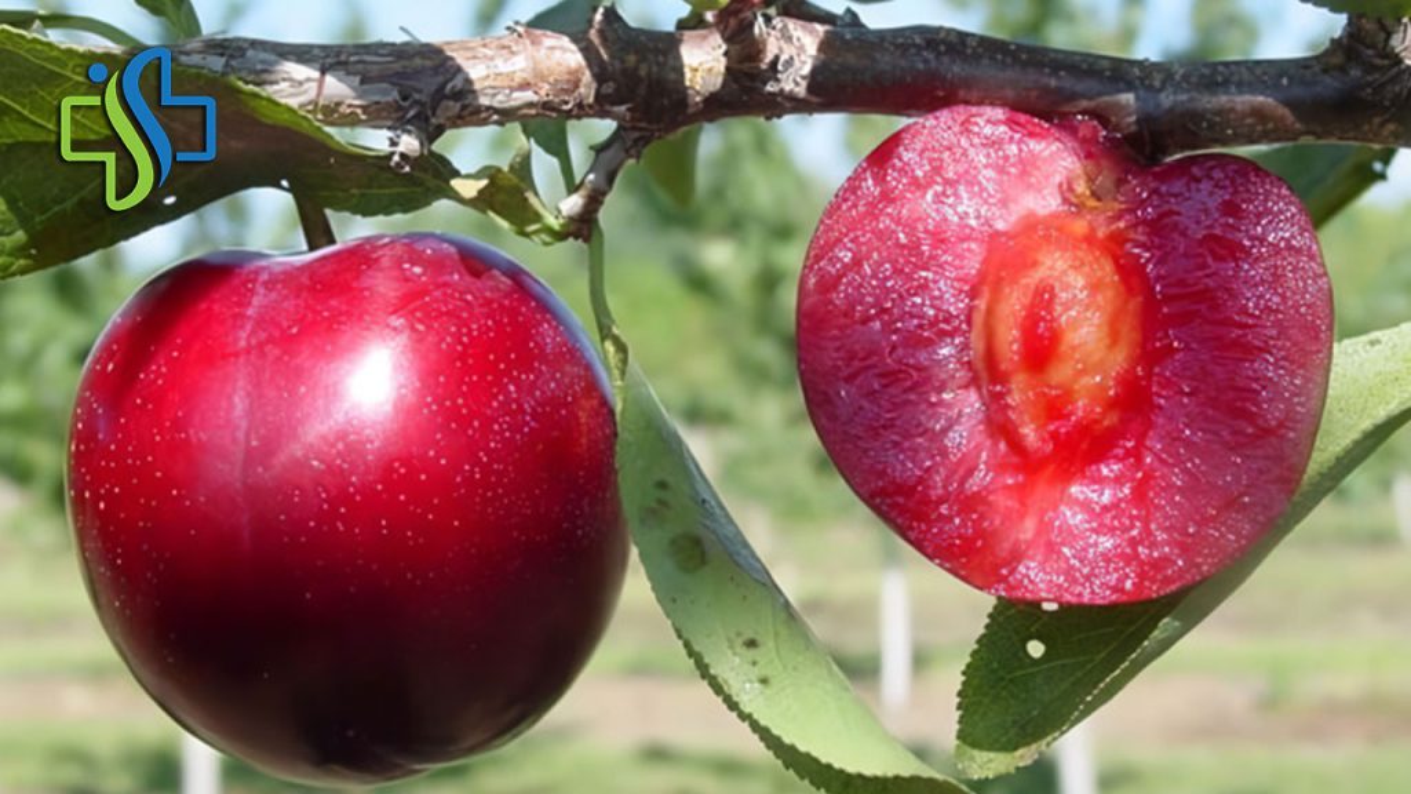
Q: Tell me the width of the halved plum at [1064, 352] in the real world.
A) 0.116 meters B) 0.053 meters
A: B)
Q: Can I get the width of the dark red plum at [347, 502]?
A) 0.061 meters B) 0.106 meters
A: A)
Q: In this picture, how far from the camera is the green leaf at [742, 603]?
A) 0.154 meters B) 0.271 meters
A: B)
